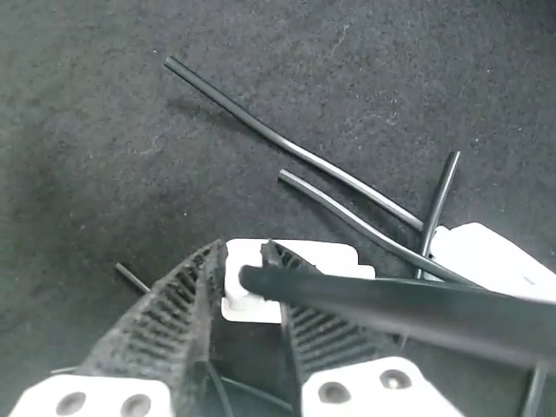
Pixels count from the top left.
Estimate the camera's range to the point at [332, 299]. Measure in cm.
9.8 cm.
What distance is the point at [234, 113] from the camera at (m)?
0.171 m.
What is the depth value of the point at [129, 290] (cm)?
15.7 cm.
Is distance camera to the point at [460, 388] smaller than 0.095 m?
Nope.
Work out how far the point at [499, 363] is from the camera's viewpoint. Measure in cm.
15.9 cm.
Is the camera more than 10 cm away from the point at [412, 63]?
Yep.
